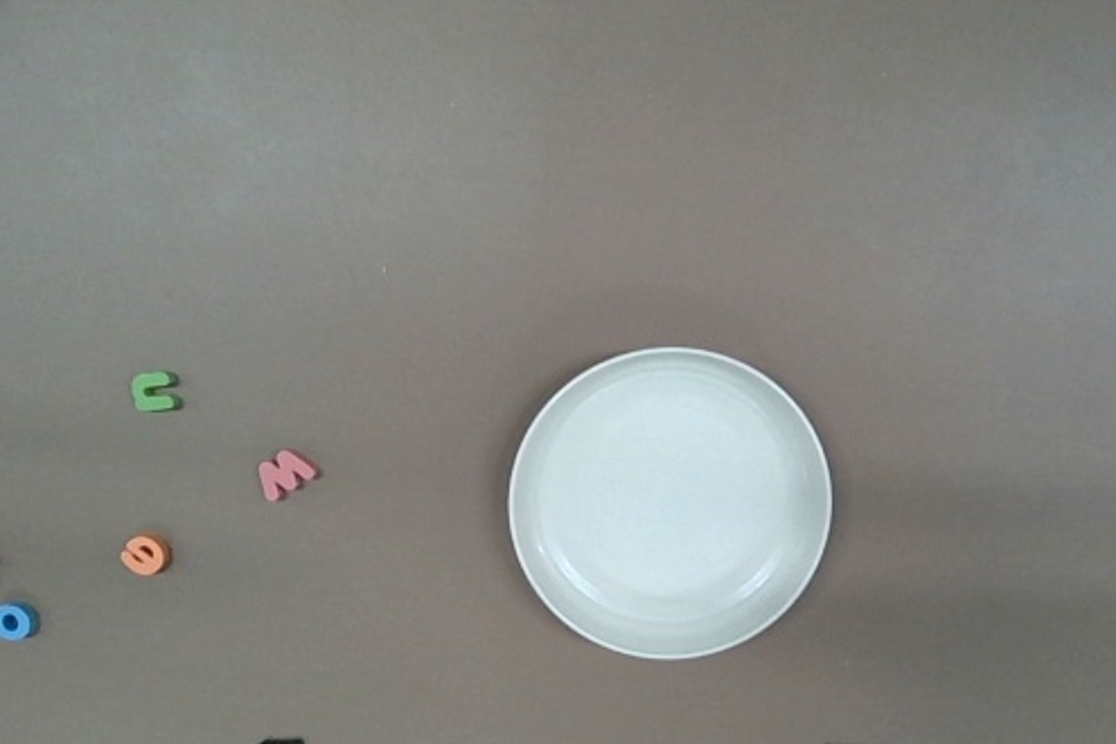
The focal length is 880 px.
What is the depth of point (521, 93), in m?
0.511
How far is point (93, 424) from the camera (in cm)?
54.7
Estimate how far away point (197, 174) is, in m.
0.518
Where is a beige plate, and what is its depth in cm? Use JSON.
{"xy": [670, 503], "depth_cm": 55.6}
